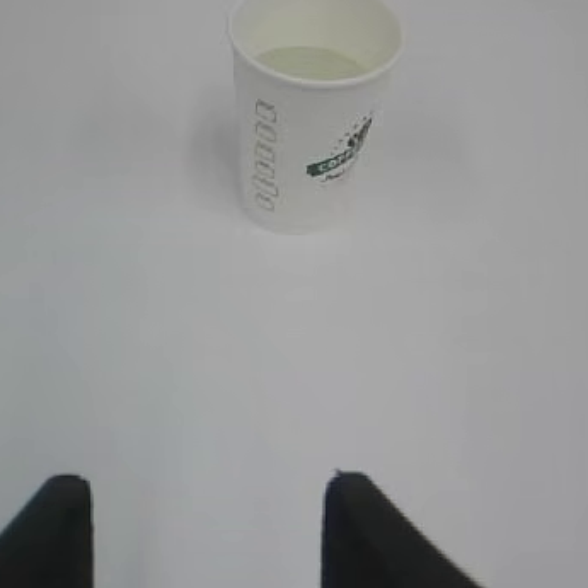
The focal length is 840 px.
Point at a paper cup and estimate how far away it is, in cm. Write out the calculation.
Position in the image: (314, 104)
Edge pixels: (238, 109), (380, 99)
Size in the image = sqrt((380 - 238)^2 + (109 - 99)^2) = 142 px
True size: about 7.1 cm
Depth = focal length * true size / size in the image = 840 * 7.1 / 142 = 42.0 cm
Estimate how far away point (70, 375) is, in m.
0.418
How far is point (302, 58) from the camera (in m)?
0.456
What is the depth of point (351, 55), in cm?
44.8
